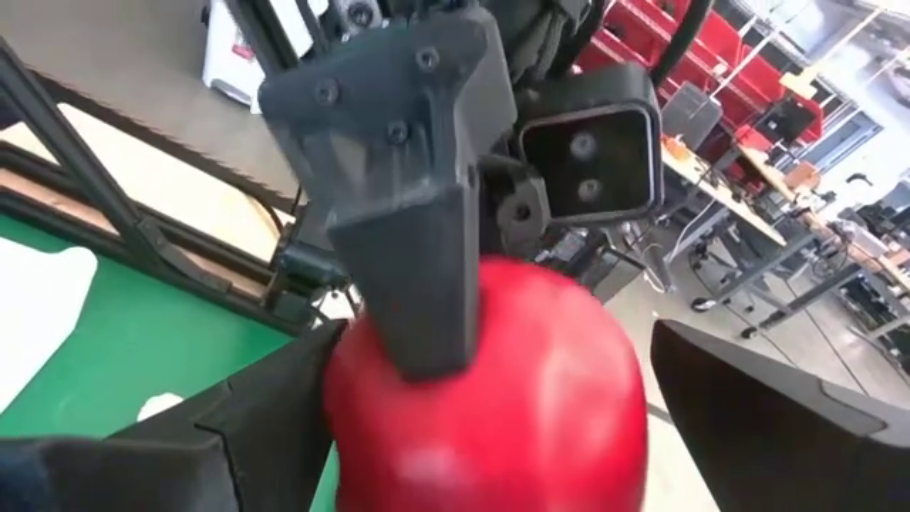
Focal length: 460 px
the fruit at (x=541, y=384) fingertip range ... 3 centimetres
